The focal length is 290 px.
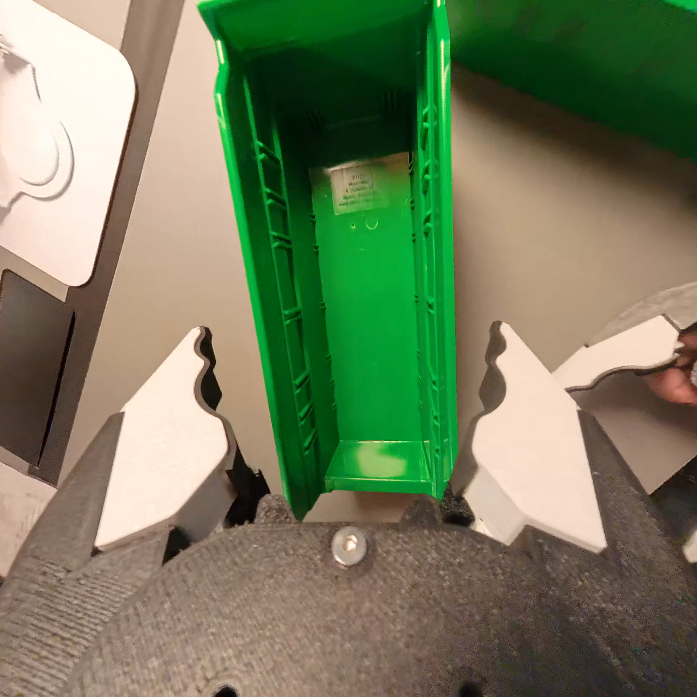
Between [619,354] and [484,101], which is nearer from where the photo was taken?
[619,354]

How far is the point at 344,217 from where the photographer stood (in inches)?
8.91

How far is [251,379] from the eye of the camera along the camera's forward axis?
314 millimetres

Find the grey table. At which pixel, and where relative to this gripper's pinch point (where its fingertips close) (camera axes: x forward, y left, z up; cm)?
(547, 233), offset (8.2, -15.9, 7.6)

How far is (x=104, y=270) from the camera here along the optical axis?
0.312m

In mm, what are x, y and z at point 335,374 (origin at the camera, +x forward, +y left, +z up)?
(261, 11, -23)

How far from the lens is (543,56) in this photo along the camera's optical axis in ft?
0.578

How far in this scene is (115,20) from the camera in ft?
0.821

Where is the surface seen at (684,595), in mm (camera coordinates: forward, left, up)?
(48, -55, -40)

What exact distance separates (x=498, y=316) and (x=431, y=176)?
15.3cm

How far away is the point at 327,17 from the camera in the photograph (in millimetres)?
135

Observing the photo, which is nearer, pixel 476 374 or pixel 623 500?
pixel 623 500

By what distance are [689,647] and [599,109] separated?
285mm

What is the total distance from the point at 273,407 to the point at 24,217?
0.369 metres

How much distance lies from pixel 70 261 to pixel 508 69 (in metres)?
0.433

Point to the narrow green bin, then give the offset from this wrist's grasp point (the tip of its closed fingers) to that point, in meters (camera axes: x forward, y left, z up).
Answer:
[362, 339], offset (0.096, -0.012, -0.009)

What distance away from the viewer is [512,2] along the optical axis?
5.99 inches

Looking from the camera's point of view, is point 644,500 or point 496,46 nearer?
point 644,500

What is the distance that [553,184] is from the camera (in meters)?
0.226
